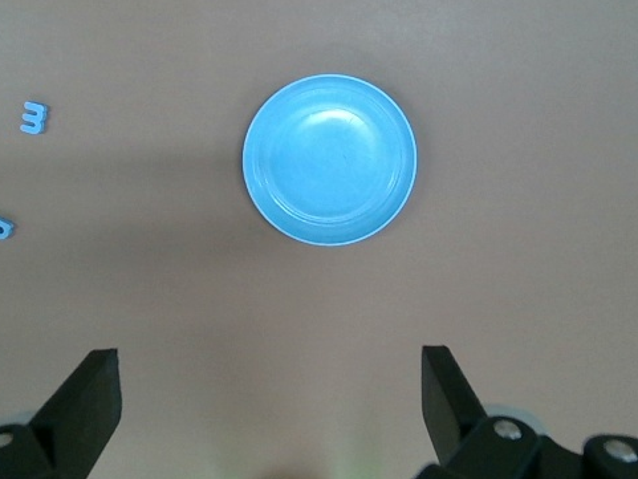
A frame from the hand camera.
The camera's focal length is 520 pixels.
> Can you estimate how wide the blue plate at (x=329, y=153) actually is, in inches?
7.8 inches
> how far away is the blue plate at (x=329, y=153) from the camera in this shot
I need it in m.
0.604 metres
